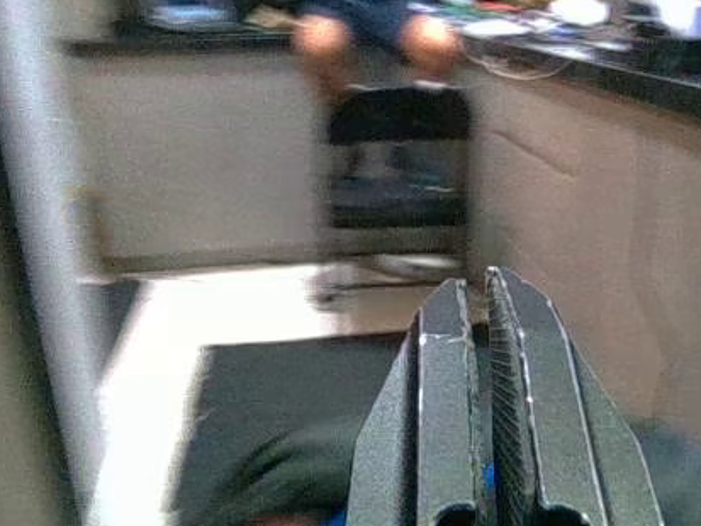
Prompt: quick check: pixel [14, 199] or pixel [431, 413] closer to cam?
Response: pixel [431, 413]

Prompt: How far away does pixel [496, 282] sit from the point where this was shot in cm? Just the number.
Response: 11.0

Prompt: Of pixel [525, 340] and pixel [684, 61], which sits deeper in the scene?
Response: pixel [684, 61]

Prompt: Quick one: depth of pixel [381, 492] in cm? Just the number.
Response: 7.5

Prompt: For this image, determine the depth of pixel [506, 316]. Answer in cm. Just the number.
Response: 9.6

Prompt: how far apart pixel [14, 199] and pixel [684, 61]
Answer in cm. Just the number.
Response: 99.5

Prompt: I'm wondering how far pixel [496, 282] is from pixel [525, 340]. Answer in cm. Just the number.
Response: 2.5

